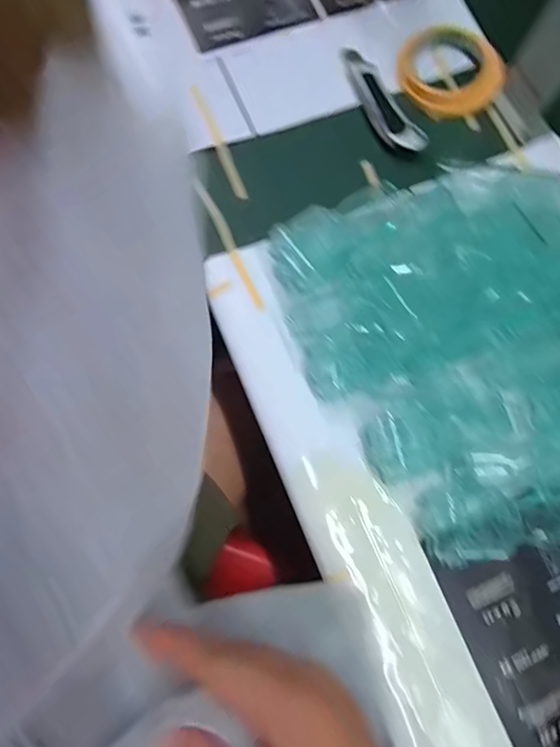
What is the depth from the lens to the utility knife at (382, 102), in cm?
45.3
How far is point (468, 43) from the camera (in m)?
0.452
